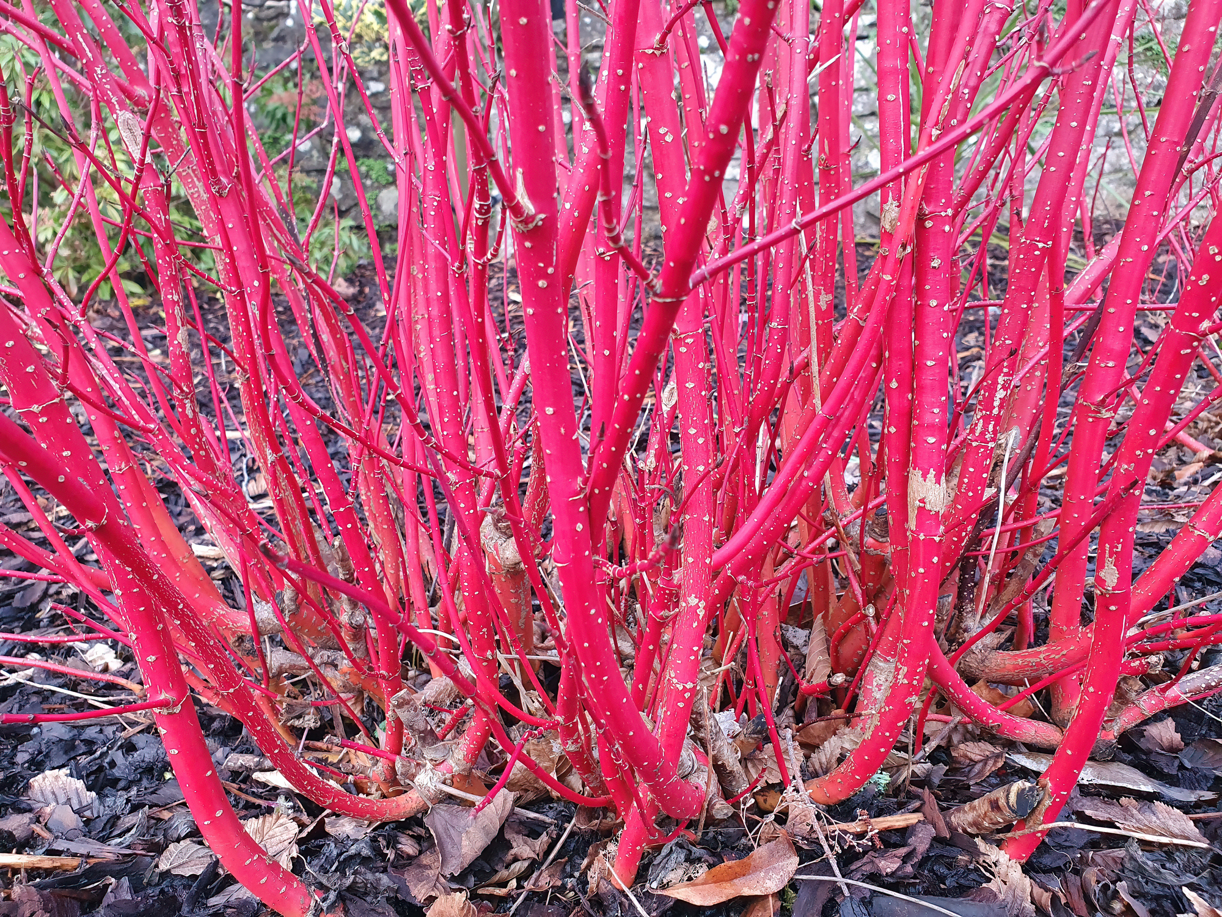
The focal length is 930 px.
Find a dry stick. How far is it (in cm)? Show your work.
Location: (1117, 832)
Endpoints: (1002, 835), (1212, 845)
Apparent size = √((1212 - 1002)² + (845 - 835)²) = 210 px
True size ≈ 10.9 cm
Distance from the camera = focal length · true size / apparent size = 930 · 10.9 / 210 = 48.3 cm
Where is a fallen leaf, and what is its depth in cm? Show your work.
Location: (742, 875)
Endpoints: (658, 894), (797, 856)
Apparent size = √((797 - 658)² + (894 - 856)²) = 144 px
True size ≈ 7.1 cm
Distance from the camera = focal length · true size / apparent size = 930 · 7.1 / 144 = 45.9 cm
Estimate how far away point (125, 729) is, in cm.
62.0
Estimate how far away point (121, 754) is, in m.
0.601
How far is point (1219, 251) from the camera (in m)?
0.376
